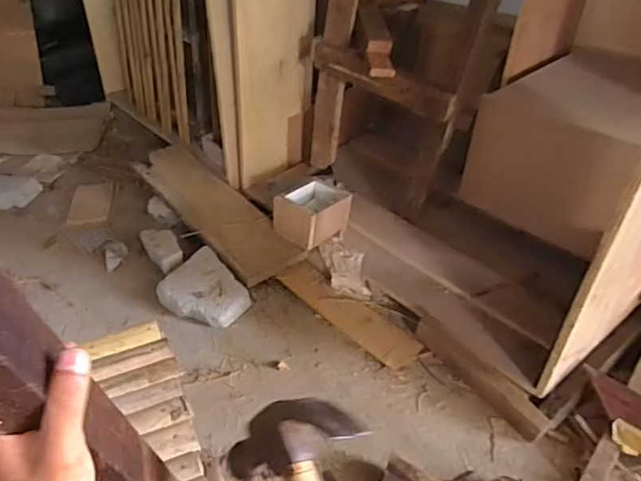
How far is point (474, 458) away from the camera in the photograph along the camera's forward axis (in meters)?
1.00

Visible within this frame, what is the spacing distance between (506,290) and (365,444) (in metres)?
0.47

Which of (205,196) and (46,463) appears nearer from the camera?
(46,463)

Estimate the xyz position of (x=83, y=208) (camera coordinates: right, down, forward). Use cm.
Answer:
(-76.8, -10.3, 158.1)

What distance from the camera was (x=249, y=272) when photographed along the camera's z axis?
132.8cm

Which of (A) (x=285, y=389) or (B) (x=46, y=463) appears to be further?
(A) (x=285, y=389)

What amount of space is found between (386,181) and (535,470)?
875 mm

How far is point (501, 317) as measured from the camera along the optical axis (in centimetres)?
118.0

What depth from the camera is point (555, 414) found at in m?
1.07

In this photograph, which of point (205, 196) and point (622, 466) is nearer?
point (622, 466)

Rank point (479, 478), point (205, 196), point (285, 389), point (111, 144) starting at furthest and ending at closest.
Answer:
point (111, 144) > point (205, 196) > point (285, 389) > point (479, 478)

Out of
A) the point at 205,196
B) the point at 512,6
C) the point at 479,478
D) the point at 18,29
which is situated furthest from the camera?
the point at 18,29

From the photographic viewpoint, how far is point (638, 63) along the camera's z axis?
1.45 m

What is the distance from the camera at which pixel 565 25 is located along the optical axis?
1432mm

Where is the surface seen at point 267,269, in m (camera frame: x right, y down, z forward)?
(-0.144, 0.076, 1.347)

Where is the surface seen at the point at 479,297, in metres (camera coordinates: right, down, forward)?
(0.331, 0.125, 1.230)

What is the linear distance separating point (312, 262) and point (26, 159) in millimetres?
1262

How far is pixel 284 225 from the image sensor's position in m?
1.36

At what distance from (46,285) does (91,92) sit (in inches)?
50.04

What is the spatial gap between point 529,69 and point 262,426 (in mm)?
1247

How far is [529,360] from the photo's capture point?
3.689ft

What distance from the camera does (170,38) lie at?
1.61m

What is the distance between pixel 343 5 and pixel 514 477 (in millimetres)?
1053
